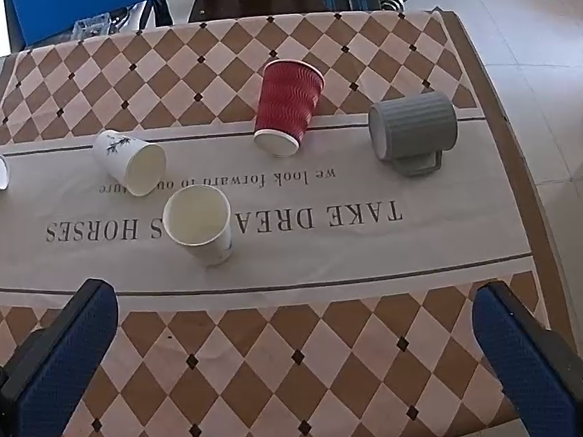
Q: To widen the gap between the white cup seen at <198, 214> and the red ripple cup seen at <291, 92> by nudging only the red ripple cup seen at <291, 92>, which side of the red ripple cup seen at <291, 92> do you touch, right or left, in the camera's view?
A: Left
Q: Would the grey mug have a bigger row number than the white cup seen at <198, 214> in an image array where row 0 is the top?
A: No
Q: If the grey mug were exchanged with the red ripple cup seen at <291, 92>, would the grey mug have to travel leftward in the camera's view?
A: Yes
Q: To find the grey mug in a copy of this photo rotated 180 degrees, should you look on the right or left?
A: Left
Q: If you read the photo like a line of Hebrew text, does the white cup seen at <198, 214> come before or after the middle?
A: After
